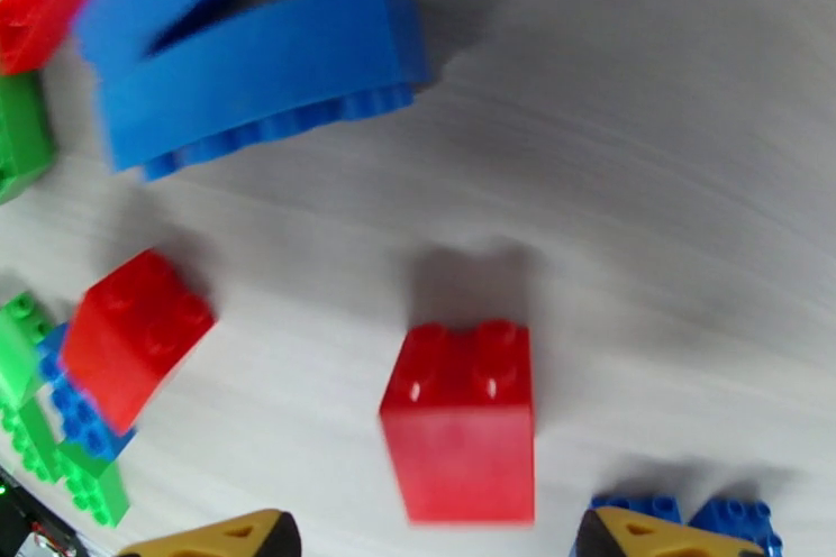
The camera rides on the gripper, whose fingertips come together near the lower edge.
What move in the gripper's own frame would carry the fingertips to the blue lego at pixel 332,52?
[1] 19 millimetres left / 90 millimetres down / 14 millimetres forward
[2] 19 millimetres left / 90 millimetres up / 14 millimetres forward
2
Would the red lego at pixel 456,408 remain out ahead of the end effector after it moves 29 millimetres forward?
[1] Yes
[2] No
2
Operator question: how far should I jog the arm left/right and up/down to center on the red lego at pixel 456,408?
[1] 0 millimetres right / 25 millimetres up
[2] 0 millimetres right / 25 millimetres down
1
